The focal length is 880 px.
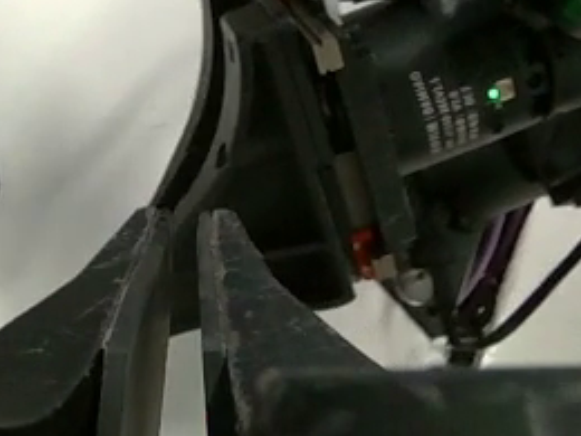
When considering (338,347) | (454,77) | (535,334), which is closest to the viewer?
(338,347)

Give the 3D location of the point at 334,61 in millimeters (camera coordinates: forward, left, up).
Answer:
(238, -12, 43)

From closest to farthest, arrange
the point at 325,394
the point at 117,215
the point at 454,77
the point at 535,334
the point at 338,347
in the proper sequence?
the point at 325,394 < the point at 338,347 < the point at 454,77 < the point at 117,215 < the point at 535,334

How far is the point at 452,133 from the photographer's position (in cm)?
27.4

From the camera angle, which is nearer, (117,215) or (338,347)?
(338,347)

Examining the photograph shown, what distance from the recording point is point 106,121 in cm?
37.3

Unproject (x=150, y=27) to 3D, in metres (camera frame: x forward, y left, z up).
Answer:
(0.410, 0.067, 0.091)

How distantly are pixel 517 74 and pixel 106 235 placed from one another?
0.572 ft

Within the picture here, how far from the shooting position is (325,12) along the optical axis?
24.6 cm

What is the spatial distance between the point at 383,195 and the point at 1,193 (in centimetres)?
15.2

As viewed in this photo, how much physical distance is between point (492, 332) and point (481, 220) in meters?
0.061

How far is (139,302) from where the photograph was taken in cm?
11.0

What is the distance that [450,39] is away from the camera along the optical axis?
0.875 ft

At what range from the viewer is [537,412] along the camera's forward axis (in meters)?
0.035

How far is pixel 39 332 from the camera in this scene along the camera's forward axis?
0.090 meters

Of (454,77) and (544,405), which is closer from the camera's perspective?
(544,405)

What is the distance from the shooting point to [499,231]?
21.30 inches

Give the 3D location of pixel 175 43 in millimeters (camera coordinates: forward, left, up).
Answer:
(419, 56, 85)

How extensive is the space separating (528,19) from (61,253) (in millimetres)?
192

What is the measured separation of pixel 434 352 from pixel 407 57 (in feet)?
0.794

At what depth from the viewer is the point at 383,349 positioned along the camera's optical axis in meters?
0.445

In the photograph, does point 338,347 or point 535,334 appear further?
point 535,334

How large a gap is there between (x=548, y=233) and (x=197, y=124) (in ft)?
1.222
